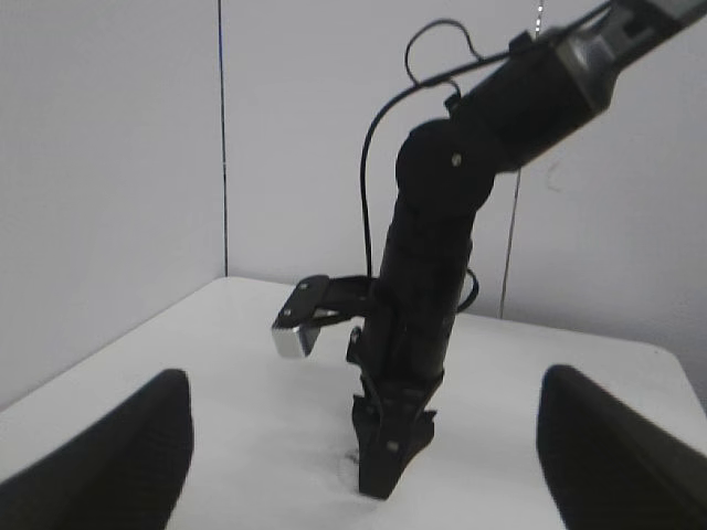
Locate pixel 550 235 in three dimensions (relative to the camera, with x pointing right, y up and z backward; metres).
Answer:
(0.233, 0.013, -0.644)

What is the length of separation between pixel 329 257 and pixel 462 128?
482 millimetres

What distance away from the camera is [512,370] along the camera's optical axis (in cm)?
53.6

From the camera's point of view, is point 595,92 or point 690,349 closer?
point 595,92

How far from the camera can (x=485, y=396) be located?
1.611ft

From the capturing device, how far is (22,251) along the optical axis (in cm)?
46.6

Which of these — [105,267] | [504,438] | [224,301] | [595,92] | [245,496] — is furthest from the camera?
[224,301]

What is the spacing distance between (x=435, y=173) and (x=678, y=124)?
16.41 inches

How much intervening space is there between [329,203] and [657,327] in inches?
16.75

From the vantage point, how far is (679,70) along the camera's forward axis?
22.21 inches

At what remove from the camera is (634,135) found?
1.943 feet

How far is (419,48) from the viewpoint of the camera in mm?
653

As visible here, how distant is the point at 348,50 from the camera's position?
67.9 centimetres

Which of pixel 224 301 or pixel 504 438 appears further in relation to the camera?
pixel 224 301

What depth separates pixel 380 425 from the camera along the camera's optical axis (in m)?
0.335

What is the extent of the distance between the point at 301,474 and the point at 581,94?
306 millimetres

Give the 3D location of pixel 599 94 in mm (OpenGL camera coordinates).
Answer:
(120, 75, -268)

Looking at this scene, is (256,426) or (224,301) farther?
(224,301)

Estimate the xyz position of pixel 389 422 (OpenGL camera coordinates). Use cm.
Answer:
(2.2, -10.7, -33.2)

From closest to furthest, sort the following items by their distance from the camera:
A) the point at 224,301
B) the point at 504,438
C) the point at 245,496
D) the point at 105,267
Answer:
1. the point at 245,496
2. the point at 504,438
3. the point at 105,267
4. the point at 224,301

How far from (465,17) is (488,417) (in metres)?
0.440

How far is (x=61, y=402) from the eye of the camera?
0.462 meters

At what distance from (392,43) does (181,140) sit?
0.924ft
